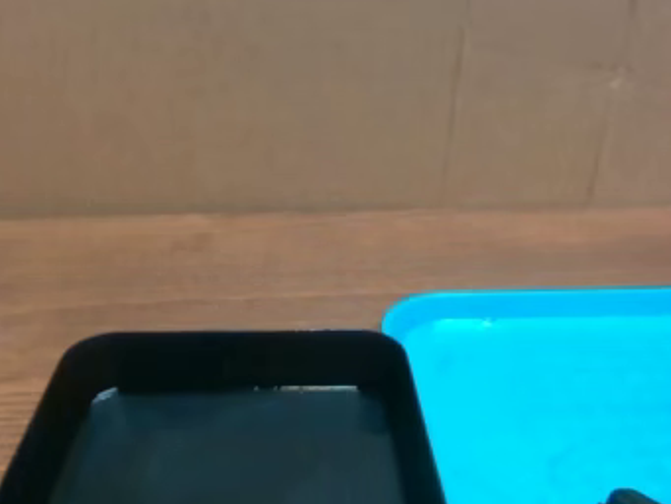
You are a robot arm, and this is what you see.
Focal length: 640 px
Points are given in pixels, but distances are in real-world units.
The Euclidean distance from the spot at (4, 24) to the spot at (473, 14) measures 388 mm.
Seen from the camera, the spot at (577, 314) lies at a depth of 455 mm.
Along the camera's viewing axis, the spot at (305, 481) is 306 mm out.
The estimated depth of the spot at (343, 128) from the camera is 586 mm.
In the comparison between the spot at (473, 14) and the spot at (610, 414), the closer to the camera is the spot at (610, 414).
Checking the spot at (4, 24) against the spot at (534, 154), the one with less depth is the spot at (4, 24).
